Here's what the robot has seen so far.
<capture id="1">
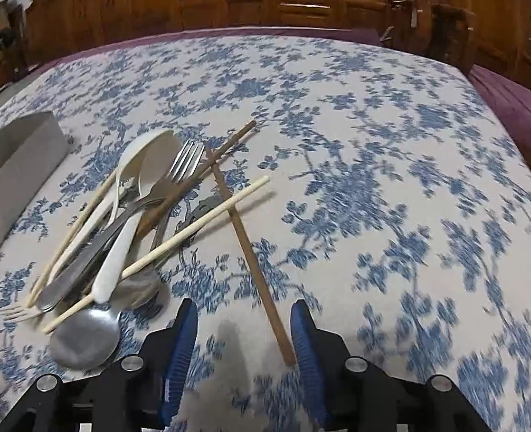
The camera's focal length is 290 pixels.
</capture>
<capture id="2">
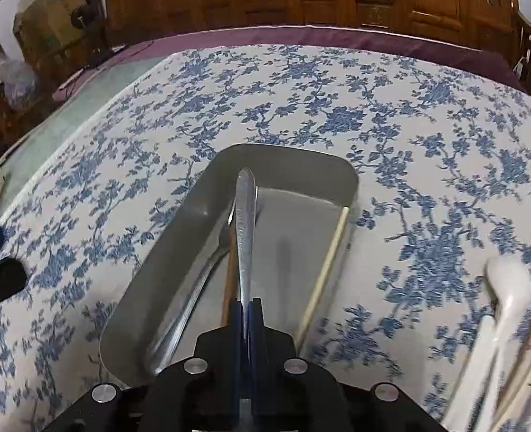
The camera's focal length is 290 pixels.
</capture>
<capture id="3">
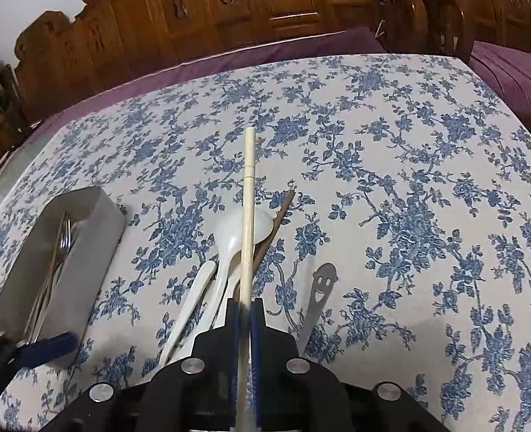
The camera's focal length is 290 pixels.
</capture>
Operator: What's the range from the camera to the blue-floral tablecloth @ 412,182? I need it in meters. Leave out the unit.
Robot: 0.270
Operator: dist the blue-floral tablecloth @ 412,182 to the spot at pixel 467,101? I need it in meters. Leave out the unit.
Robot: 0.235
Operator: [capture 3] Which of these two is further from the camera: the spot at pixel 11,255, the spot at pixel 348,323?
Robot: spot at pixel 11,255
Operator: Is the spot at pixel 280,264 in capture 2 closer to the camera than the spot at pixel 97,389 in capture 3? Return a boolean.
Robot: false
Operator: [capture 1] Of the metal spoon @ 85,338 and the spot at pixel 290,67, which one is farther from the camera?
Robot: spot at pixel 290,67
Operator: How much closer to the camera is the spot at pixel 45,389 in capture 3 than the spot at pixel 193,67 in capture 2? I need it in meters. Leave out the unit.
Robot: 0.350
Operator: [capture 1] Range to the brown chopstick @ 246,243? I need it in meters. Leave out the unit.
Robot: 0.194
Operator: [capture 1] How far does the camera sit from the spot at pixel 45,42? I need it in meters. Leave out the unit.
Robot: 1.198
